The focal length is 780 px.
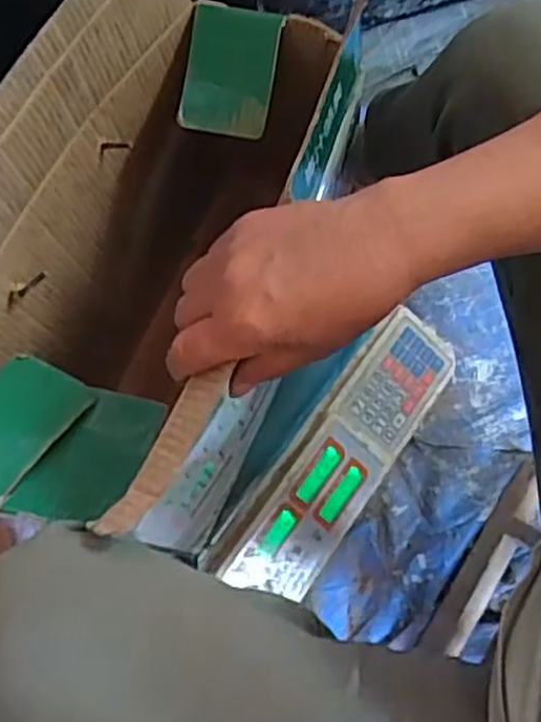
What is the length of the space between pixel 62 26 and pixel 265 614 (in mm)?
340

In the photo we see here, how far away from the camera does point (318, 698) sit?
38.1 centimetres

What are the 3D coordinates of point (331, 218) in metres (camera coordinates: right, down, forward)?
(0.029, -0.068, 0.367)

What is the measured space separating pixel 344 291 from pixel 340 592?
1.604 ft

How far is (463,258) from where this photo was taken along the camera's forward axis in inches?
14.57

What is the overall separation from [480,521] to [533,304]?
1.208 feet

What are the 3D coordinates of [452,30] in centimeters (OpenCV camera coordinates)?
(22.4, -40.7, 90.4)

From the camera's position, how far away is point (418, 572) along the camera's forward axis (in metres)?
0.77

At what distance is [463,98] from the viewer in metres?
0.45

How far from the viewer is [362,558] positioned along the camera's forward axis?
2.569 ft

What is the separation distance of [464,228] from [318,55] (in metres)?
0.24

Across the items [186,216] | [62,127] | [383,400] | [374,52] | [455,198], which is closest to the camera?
[455,198]

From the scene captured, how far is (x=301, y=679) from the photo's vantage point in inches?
15.18

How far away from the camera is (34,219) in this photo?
51.5 cm

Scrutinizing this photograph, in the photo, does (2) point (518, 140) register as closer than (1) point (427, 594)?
Yes

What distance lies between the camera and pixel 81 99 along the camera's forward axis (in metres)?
0.49

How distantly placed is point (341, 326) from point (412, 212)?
0.211ft

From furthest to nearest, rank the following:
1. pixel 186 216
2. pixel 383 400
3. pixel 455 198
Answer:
pixel 383 400 > pixel 186 216 > pixel 455 198

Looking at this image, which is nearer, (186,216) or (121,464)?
(121,464)

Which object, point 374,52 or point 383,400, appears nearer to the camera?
point 383,400

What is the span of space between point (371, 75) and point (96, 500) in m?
0.64

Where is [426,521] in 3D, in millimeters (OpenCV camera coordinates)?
(155, 154, 787)

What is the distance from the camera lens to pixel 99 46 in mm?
479
